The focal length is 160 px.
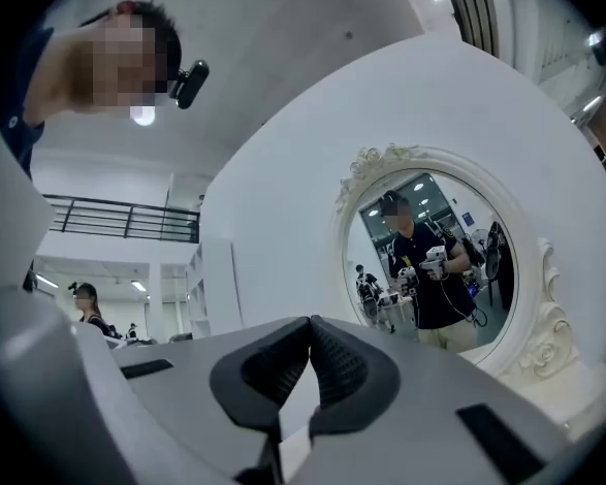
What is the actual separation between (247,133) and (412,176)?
4855 millimetres

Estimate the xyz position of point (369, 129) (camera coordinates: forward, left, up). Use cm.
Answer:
(43.4, -22.2, 38.6)

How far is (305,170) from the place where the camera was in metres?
0.66

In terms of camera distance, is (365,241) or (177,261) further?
(177,261)

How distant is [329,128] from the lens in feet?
1.85

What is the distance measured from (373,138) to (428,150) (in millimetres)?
194

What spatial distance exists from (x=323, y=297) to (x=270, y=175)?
731 mm

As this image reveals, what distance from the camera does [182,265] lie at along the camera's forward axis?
2.75 meters

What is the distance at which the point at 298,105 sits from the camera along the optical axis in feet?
2.46

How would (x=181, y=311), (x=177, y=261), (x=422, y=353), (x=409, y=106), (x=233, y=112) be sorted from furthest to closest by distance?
1. (x=181, y=311)
2. (x=233, y=112)
3. (x=177, y=261)
4. (x=409, y=106)
5. (x=422, y=353)

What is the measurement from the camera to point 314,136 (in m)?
0.63

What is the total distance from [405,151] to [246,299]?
119.9 cm

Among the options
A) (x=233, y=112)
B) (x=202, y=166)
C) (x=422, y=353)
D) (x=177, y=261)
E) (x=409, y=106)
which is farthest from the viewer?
(x=202, y=166)

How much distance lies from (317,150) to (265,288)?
2.426 feet

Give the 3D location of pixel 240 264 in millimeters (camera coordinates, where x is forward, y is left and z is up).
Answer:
(1158, 485, -172)

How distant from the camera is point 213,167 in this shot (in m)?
4.28

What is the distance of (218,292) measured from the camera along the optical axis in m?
1.11

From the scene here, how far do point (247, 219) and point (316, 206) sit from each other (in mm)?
649

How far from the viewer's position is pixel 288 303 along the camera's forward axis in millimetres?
687

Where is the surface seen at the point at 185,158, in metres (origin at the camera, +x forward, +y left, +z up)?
(3.740, 3.561, 2.489)

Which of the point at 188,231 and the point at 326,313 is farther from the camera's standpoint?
the point at 188,231

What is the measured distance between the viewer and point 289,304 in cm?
68.3
